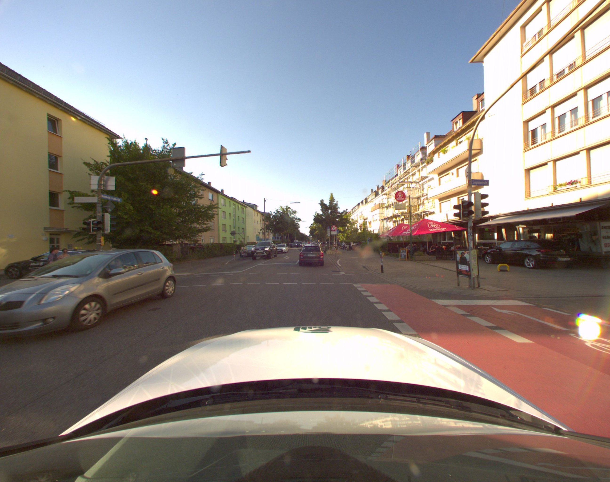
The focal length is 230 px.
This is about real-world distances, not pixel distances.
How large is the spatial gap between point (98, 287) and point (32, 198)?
18373 mm

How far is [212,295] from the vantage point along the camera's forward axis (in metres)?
6.68

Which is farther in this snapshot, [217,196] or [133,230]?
[217,196]

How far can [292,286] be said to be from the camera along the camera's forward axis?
312 inches

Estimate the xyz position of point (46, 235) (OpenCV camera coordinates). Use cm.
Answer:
(-1857, -32, 1611)

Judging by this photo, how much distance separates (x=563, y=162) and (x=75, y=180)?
32.3 m

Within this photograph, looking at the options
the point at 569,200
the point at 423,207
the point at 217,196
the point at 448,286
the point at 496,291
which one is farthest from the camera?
the point at 217,196

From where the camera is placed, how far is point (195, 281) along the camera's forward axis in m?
9.74

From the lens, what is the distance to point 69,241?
57.8 feet

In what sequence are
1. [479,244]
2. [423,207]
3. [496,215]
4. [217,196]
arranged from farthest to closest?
[217,196], [423,207], [479,244], [496,215]

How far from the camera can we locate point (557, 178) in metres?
11.9

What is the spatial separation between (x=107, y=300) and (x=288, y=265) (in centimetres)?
1154

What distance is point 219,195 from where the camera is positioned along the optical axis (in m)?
46.1

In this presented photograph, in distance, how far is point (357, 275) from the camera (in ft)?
35.6

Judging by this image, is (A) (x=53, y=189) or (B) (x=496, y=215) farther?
(A) (x=53, y=189)

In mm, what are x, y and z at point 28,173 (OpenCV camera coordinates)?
(-18680, -4352, 15164)

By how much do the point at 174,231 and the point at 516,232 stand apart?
25300 millimetres

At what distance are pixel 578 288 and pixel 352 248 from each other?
30.5 m

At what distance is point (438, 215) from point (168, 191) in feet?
79.5

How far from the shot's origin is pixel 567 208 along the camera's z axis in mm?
10865

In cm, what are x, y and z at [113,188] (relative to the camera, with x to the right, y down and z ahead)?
(-908, -233, 1060)

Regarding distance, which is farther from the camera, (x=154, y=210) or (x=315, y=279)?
(x=154, y=210)

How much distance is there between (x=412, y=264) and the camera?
13678 mm
